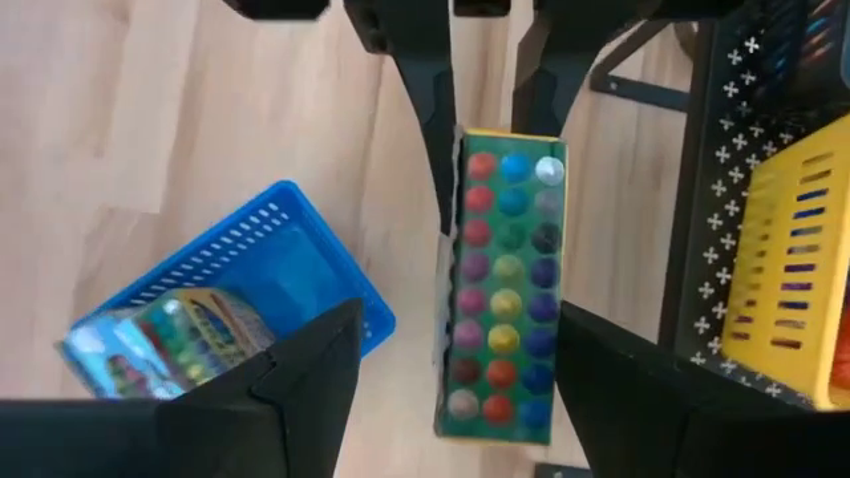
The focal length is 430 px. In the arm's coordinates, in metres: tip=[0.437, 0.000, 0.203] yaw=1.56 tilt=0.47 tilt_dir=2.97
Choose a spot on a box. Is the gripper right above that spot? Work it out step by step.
Box: pixel (504, 284)
Where the gripper would land: (462, 314)
Gap right in the image ≈ 0.006 m
Gap up in the image ≈ 0.007 m
Image right, in the arm's axes = (cos(yaw), sin(yaw)) = (cos(1.56), sin(1.56)) = (0.011, 1.000)
Image up, in the arm's axes = (-sin(yaw), cos(yaw)) = (-1.000, 0.011)
Move = gap right * image right + gap up * image up = 0.006 * (0.011, 1.000) + 0.007 * (-1.000, 0.011) = (-0.007, 0.006) m
Target = tip + move = (0.437, 0.000) + (-0.007, 0.006) = (0.430, 0.006) m
Length of the move = sqrt((-0.007)^2 + 0.006^2) = 0.009 m
Lined up (within 0.02 m)? 0.009 < 0.02, so yes
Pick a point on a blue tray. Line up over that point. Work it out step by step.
Blue tray: pixel (267, 280)
Where the gripper would land: (462, 314)
Gap right in the image ≈ -0.104 m
Gap up in the image ≈ 0.010 m
Image right, in the arm's axes = (cos(yaw), sin(yaw)) = (cos(1.56), sin(1.56)) = (0.011, 1.000)
Image up, in the arm's axes = (-sin(yaw), cos(yaw)) = (-1.000, 0.011)
Move = gap right * image right + gap up * image up = -0.104 * (0.011, 1.000) + 0.010 * (-1.000, 0.011) = (-0.011, -0.104) m
Target = tip + move = (0.437, 0.000) + (-0.011, -0.104) = (0.426, -0.104) m
Length of the move = sqrt((-0.011)^2 + (-0.104)^2) = 0.105 m
Lined up before moving (within 0.02 m)? 0.105 >= 0.02, so no
